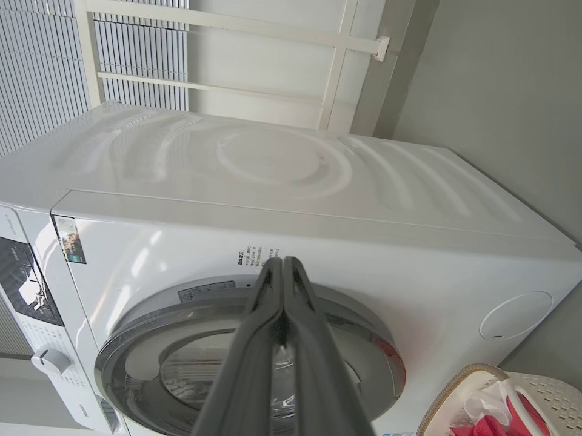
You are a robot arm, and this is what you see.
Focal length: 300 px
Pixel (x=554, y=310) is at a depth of 456 mm.
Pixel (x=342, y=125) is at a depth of 1193 mm.
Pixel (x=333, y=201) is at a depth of 399 mm.
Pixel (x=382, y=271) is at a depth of 385 mm.
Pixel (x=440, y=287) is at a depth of 404 mm.
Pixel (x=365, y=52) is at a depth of 1006 mm.
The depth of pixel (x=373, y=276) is 389 mm.
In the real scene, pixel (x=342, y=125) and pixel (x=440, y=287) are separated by 917 mm, point to point.
